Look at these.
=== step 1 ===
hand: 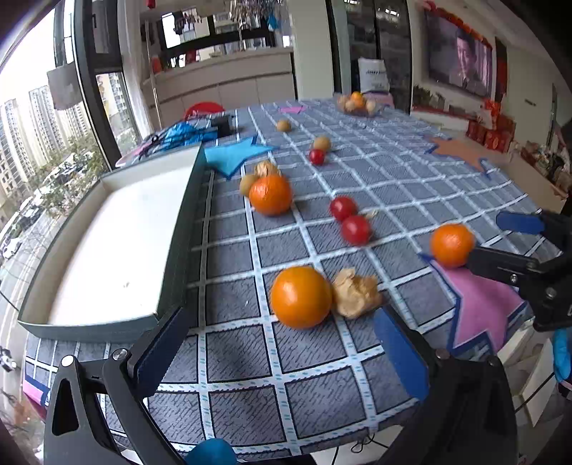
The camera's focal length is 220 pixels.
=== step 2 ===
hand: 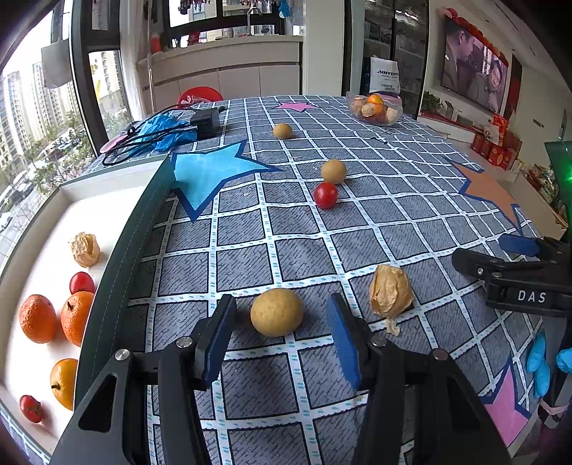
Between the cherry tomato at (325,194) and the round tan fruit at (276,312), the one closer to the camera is the round tan fruit.
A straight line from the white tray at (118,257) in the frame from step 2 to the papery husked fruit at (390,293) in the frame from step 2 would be 16.8 centimeters long.
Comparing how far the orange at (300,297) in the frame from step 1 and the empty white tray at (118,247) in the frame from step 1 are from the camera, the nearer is the orange.
